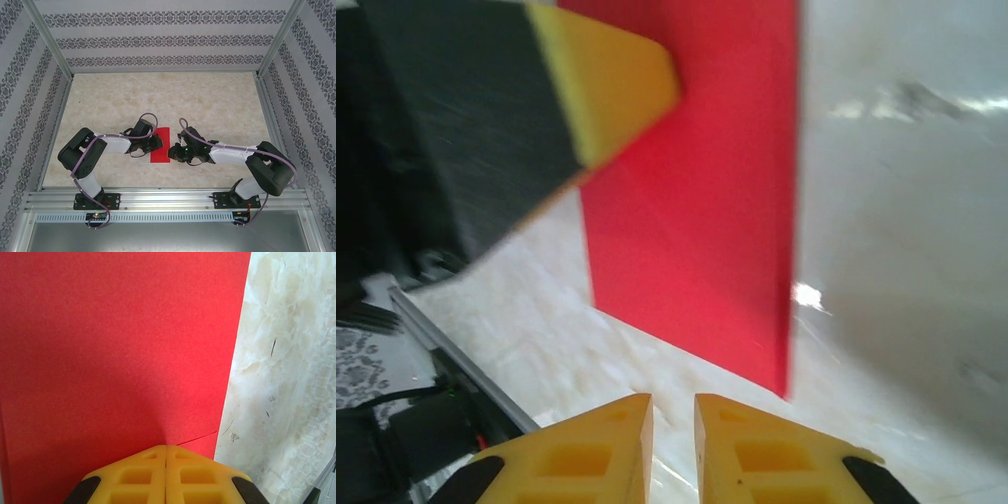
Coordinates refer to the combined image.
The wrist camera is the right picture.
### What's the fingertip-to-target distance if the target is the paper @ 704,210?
About 56mm from the paper @ 704,210.

